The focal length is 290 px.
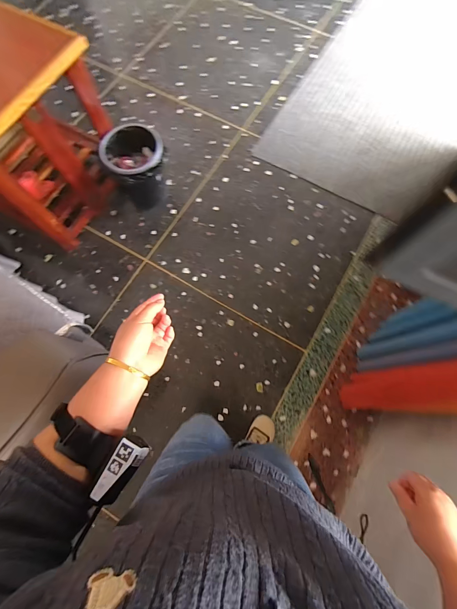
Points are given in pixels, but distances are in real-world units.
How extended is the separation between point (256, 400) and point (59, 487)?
101.0 centimetres

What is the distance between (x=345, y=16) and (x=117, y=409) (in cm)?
247.3

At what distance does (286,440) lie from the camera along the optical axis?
1.177 meters

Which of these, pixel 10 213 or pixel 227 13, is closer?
pixel 10 213

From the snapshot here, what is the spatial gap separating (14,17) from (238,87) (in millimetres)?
1046

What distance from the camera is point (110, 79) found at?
1.671 m

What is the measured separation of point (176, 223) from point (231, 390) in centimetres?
84.0

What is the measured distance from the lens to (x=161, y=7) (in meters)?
1.787

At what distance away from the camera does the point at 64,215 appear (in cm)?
131.9

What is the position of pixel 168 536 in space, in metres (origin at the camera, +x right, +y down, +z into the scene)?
(-0.038, 0.148, 0.185)

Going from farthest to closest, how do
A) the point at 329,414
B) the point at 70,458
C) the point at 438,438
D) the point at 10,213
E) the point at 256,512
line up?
the point at 10,213
the point at 329,414
the point at 438,438
the point at 70,458
the point at 256,512

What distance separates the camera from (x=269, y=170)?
1.496 m

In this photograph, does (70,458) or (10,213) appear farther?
(10,213)

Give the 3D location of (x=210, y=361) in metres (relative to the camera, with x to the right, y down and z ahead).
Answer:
(-0.078, 0.249, 1.260)

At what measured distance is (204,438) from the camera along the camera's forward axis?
62.3 cm

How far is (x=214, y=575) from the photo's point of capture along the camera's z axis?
16.6 cm

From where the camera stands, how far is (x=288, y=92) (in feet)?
5.318

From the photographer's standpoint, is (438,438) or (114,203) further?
(114,203)

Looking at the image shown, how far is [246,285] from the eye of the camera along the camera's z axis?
1358 millimetres

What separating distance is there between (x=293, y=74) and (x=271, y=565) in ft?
6.927

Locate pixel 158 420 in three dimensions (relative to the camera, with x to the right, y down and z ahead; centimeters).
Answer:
(-28.9, 47.8, 119.0)

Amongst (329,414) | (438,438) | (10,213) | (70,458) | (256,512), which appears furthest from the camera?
(10,213)

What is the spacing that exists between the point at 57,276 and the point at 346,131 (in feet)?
5.416
